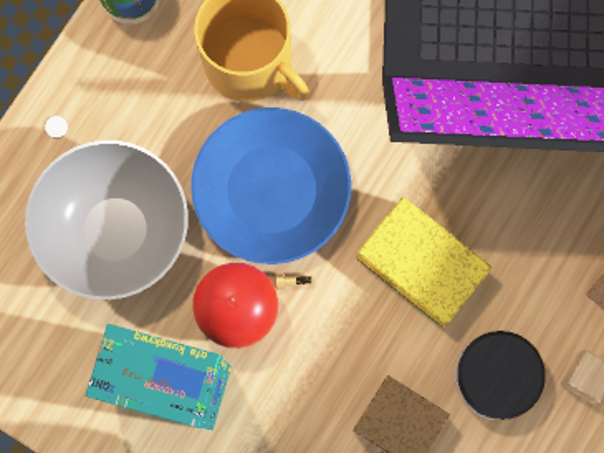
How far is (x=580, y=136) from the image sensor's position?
107.9 cm

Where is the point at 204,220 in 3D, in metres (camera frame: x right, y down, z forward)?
(-0.095, -0.006, 1.222)

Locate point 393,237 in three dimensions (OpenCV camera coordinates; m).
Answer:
(0.088, 0.010, 1.206)

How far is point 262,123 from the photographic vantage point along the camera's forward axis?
1.246 meters

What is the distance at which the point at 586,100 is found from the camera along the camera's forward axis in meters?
1.199

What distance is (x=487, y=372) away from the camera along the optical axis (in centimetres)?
118.4

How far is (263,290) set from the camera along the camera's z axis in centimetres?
116.9

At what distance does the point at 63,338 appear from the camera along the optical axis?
1.227 m

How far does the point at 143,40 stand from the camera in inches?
50.36

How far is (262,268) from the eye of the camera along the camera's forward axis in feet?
4.062
